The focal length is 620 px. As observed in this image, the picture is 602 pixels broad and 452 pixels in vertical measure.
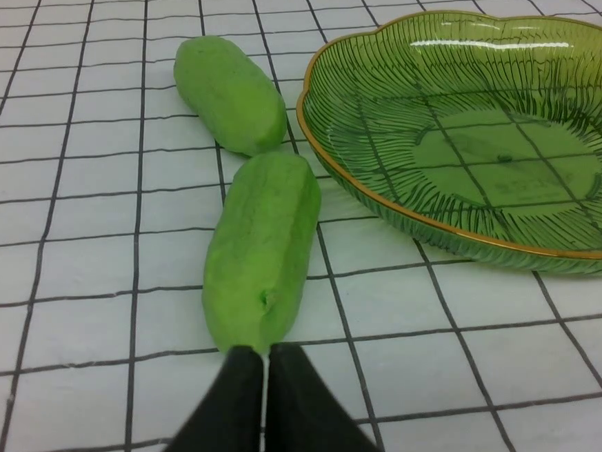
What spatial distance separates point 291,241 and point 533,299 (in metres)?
0.120

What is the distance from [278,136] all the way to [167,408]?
17.3cm

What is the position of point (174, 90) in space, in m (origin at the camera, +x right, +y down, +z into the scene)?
(-0.089, -0.095, 0.432)

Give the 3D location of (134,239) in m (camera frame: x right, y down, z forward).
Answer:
(-0.086, 0.007, 0.317)

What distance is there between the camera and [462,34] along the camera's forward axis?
1.435 feet

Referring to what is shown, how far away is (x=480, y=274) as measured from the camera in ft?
1.013

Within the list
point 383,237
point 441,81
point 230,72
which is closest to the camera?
point 383,237

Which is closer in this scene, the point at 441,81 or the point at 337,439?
the point at 337,439

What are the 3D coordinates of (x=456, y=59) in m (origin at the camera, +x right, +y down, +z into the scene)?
(0.105, -0.114, 0.439)

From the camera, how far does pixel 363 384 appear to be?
0.259 m

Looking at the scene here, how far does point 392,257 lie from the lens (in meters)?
0.316

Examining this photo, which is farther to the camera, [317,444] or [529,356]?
[529,356]

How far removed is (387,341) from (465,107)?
208mm

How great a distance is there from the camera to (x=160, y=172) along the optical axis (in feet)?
1.182

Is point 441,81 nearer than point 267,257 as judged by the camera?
No

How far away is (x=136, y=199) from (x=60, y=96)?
5.19 inches

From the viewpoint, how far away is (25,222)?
32.3 centimetres

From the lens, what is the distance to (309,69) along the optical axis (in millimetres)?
377

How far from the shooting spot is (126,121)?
1.311 feet

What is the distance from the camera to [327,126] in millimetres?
377

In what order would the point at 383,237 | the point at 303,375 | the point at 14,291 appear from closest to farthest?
the point at 303,375, the point at 14,291, the point at 383,237

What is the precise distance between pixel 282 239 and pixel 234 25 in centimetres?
31.0

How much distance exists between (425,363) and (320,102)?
177 mm
